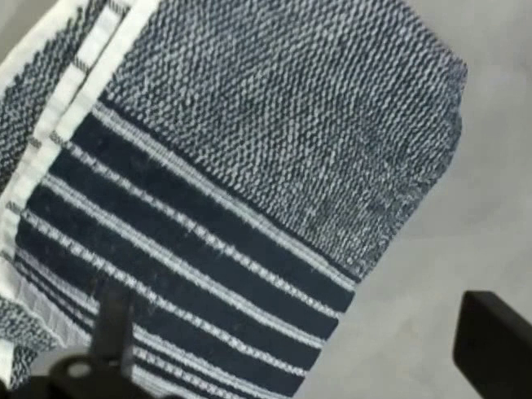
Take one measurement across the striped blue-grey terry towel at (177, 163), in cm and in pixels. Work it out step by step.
Physical size: about 20.5 cm
Endpoints: (10, 52), (357, 284)
Size in the image = sqrt((357 - 10)^2 + (284 - 52)^2) = 417 px
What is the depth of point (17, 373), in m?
0.285
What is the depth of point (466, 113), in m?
0.354
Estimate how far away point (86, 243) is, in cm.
25.8
